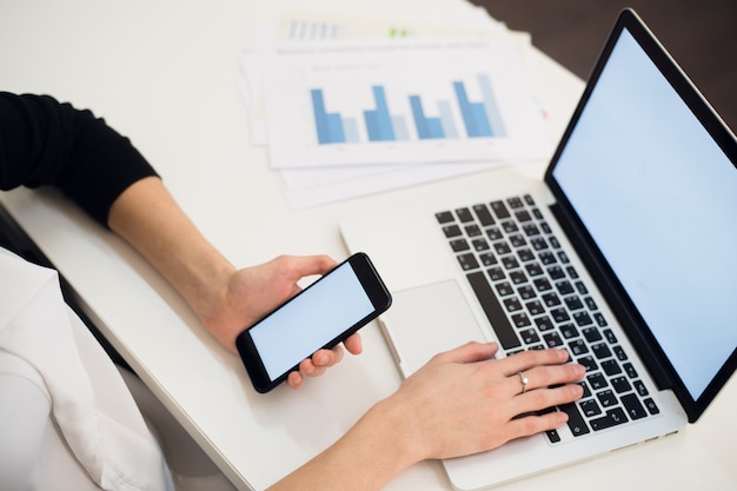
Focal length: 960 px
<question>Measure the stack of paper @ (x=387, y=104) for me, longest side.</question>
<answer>It measures roughly 11.9 in.</answer>
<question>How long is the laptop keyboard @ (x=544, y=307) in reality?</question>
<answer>My estimate is 9.5 in.</answer>
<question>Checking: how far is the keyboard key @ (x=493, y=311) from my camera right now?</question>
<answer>Roughly 33.8 in.</answer>
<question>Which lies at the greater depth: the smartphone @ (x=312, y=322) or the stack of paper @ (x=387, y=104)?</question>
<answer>The stack of paper is farther.</answer>
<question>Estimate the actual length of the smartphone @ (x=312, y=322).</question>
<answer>Around 5.4 in long.</answer>
